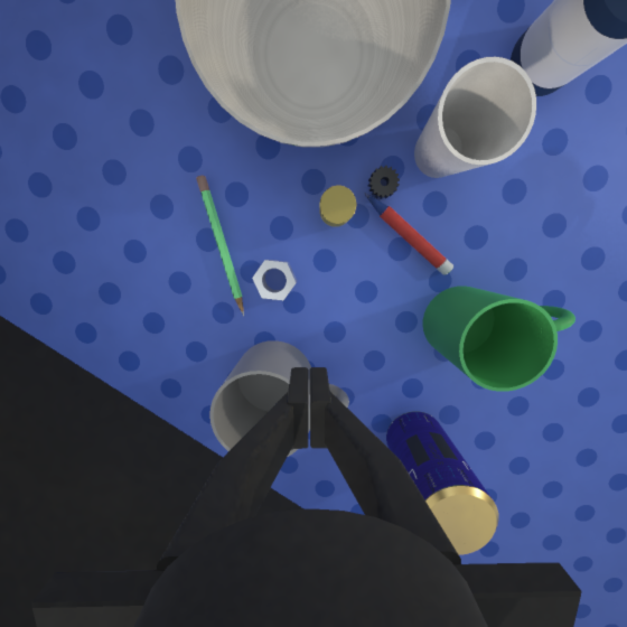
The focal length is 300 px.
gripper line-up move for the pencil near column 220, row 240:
left 0.090 meters; up 0.077 meters
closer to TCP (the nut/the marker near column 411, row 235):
the nut
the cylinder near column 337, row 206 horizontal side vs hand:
right
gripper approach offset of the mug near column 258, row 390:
0.179 meters
